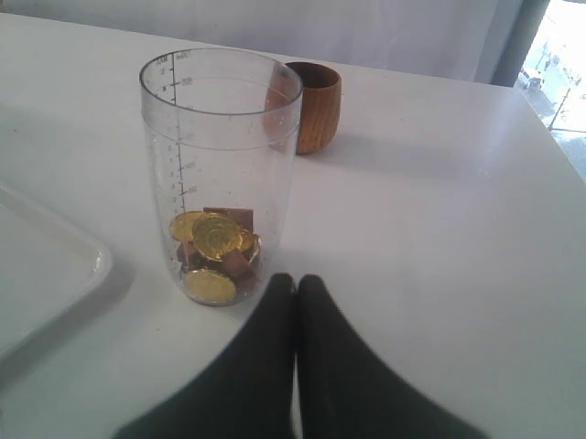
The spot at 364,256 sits 14.6 in from the camera.
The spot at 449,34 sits 27.6 in from the camera.
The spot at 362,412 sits 2.4 in from the camera.
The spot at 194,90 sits 10.9 in from the camera.
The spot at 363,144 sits 20.4 in from the camera.
